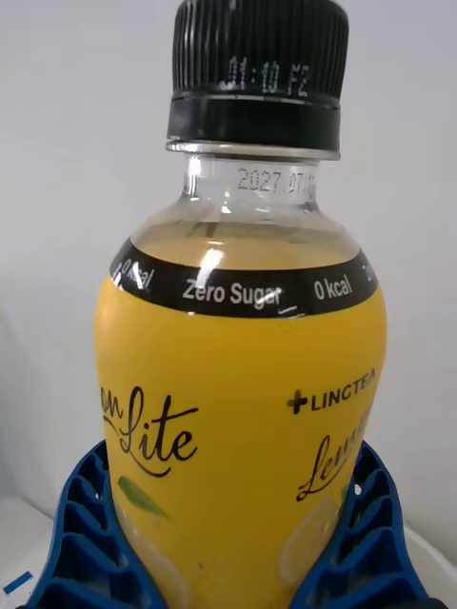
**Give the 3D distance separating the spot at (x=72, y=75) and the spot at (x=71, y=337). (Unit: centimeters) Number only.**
34.5

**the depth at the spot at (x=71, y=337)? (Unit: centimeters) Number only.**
56.0

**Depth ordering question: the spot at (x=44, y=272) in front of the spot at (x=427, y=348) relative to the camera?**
No.

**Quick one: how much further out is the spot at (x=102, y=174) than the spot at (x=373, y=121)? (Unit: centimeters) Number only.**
21.7

